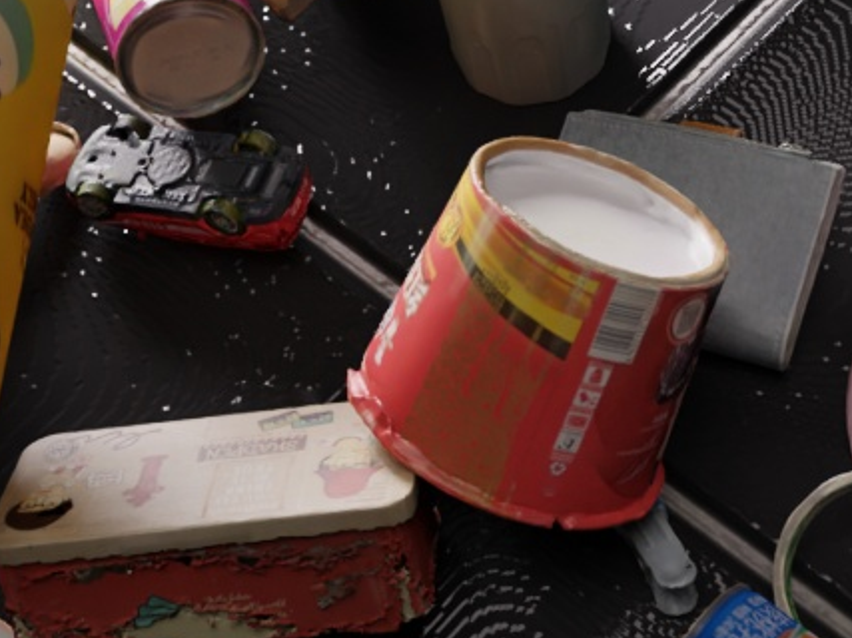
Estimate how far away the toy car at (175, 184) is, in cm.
85.7
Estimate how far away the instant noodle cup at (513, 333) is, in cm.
72.8
